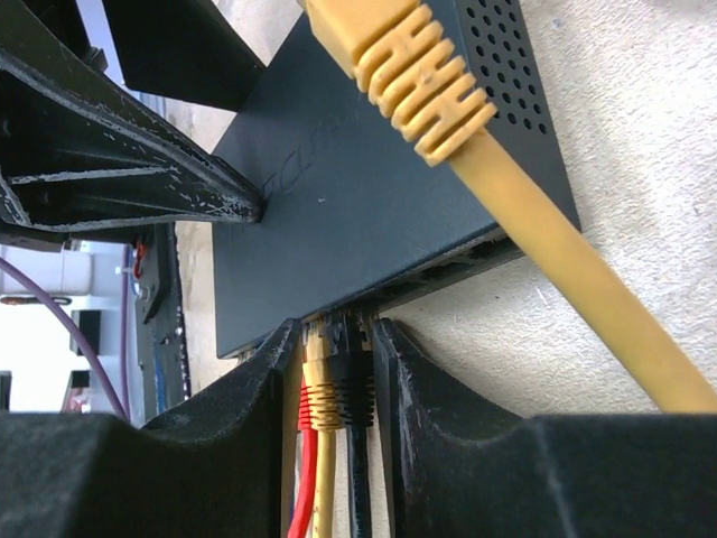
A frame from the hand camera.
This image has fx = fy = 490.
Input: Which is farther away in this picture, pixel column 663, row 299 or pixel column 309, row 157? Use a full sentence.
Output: Comparing how far pixel column 663, row 299 and pixel column 309, row 157 are from the camera, the farther is pixel column 309, row 157.
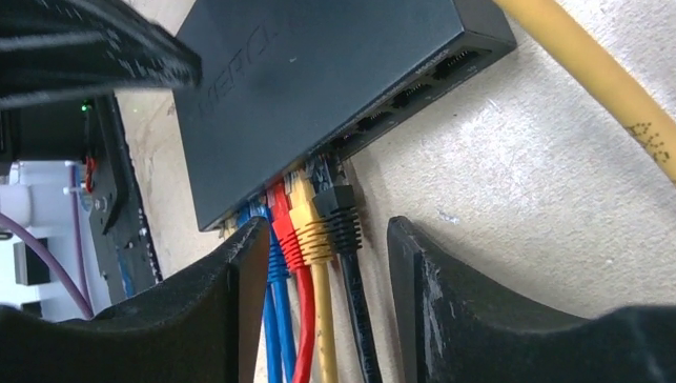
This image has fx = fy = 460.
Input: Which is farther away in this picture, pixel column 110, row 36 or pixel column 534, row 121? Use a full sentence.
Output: Comparing how far pixel column 110, row 36 and pixel column 534, row 121 are from the camera, the farther is pixel column 110, row 36.
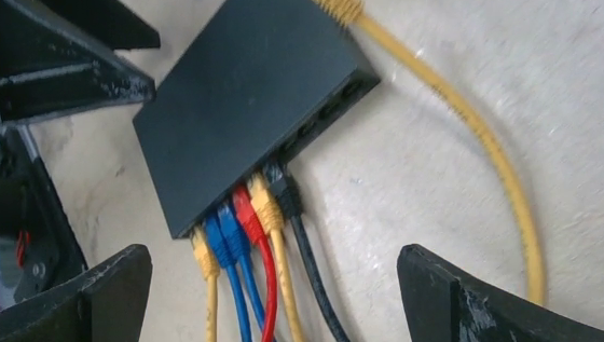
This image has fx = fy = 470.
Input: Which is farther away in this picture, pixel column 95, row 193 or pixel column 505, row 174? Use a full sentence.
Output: Comparing how far pixel column 95, row 193 and pixel column 505, row 174 are from the camera, the farther is pixel column 95, row 193.
